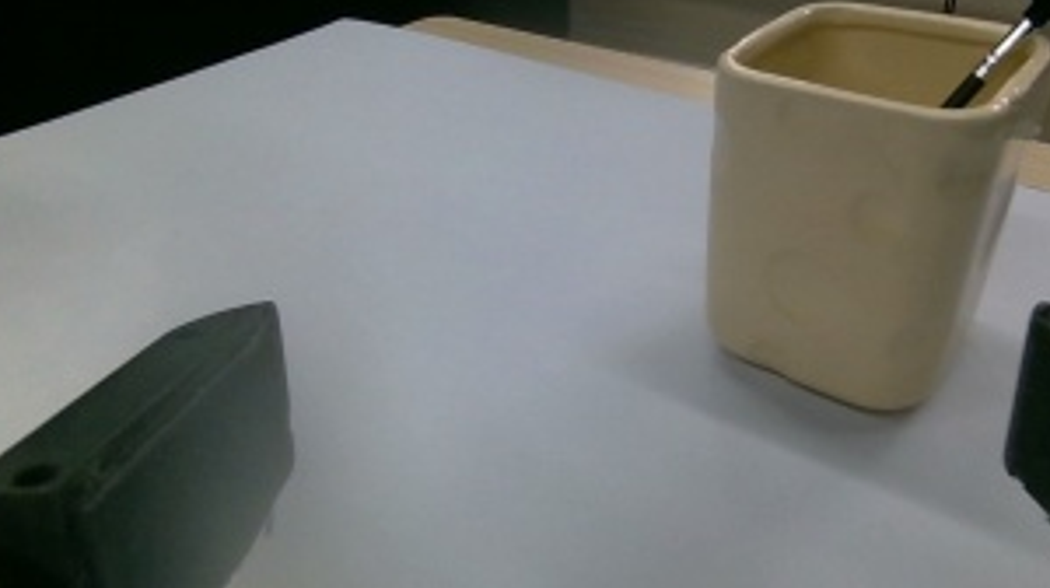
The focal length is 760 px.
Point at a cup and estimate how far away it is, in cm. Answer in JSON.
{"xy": [862, 176], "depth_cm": 20.4}
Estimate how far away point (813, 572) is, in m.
0.207
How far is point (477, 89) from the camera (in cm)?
50.4
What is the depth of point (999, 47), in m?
0.229
